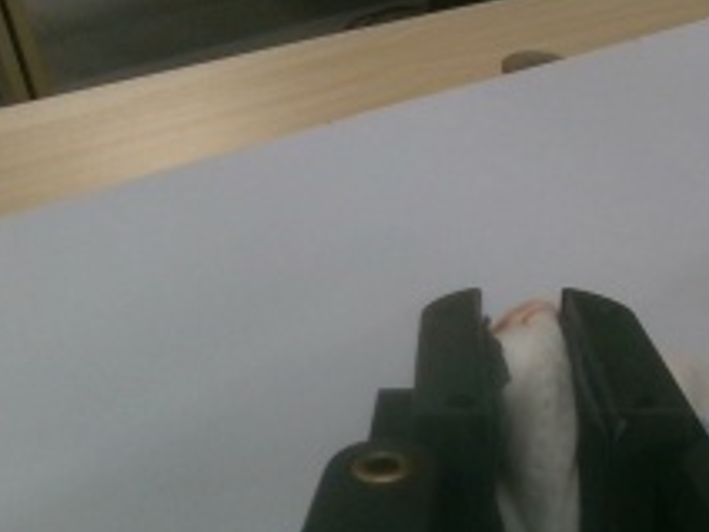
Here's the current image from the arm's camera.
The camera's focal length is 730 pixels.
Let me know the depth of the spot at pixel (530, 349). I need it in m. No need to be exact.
0.10 metres.
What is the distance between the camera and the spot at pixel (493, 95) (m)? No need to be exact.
0.34 metres.
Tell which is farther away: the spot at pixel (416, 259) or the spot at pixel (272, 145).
The spot at pixel (272, 145).
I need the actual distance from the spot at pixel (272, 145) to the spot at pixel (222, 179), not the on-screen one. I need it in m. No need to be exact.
0.03 metres.
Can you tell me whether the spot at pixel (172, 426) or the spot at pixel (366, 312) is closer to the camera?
The spot at pixel (172, 426).
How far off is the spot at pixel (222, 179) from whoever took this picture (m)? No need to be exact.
0.29 metres.
